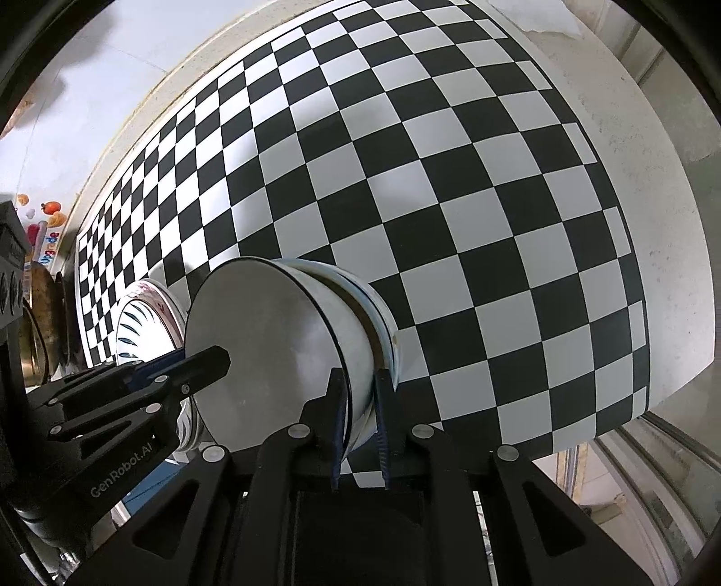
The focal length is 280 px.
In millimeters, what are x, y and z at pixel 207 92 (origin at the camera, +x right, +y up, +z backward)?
(-202, 287, -247)

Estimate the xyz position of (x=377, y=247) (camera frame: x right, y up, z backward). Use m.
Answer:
(0.014, 0.043, -0.199)

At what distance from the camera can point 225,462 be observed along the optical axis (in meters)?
0.060

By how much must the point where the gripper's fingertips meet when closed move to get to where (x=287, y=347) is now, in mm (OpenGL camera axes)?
(-41, 14, -23)

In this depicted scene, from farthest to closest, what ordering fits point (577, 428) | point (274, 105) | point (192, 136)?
1. point (192, 136)
2. point (274, 105)
3. point (577, 428)

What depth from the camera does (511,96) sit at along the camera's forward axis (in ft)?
0.502

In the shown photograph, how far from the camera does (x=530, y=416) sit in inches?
6.76

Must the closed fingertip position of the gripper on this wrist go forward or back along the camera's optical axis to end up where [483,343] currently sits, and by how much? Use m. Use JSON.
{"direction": "forward", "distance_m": 0.052}

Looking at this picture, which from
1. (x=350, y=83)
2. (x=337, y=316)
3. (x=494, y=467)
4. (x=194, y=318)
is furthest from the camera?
(x=350, y=83)

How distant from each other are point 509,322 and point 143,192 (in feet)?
1.557

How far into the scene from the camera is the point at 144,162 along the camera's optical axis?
0.294 meters

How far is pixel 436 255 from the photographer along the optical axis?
0.611 ft

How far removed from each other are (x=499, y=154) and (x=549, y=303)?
0.115 m

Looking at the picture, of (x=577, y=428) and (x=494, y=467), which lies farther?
(x=577, y=428)

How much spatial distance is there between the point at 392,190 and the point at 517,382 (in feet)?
0.553

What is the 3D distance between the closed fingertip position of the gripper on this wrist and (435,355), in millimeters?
83

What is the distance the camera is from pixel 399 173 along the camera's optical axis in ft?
0.620

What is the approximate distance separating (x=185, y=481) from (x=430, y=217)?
0.646ft

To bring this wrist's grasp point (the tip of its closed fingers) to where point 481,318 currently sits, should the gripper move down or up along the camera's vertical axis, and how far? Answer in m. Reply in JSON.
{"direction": "up", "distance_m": 0.029}

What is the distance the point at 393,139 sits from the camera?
18.7 centimetres

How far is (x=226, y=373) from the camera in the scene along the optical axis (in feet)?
0.482

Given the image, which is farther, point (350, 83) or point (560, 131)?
point (350, 83)

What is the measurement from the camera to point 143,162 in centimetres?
29.5

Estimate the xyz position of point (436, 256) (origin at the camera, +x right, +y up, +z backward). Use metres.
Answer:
(0.055, 0.036, -0.186)

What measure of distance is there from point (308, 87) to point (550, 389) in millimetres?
337

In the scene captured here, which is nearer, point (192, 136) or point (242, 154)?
point (242, 154)

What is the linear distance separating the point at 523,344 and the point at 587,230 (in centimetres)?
10.0
